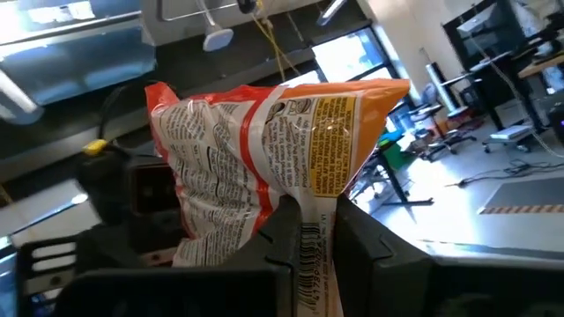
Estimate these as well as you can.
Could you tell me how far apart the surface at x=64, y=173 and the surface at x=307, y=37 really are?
I get 12 feet.

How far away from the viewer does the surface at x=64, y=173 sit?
Maybe 10 feet.

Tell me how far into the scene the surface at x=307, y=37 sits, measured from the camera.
The surface at x=307, y=37 sits about 15 feet away.

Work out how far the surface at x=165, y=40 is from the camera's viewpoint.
The camera is 11 feet from the surface at x=165, y=40.

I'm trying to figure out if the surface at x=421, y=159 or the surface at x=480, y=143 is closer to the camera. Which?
The surface at x=480, y=143 is closest.

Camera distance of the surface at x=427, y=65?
I'd say 15 feet.

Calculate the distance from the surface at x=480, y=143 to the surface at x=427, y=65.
Best guess: 5 feet.

